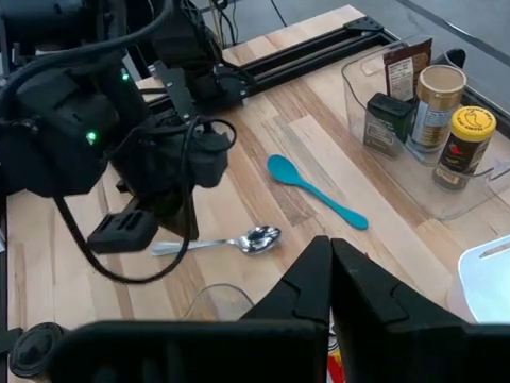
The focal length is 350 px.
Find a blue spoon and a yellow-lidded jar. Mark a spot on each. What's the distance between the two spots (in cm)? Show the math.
Blue spoon: at (283, 170), depth ~ 51.7 cm
Yellow-lidded jar: at (474, 121), depth ~ 39.7 cm
Difference in the image plane ~ 23.2 cm
Depth difference = 51.7 - 39.7 = 12.0 cm
Straight-line distance = sqrt(difference in the image plane**2 + depth difference**2) = sqrt(23.2**2 + 12.0**2) = 26.1 cm
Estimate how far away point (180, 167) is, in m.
0.316
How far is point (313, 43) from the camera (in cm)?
70.1
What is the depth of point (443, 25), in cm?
242.3
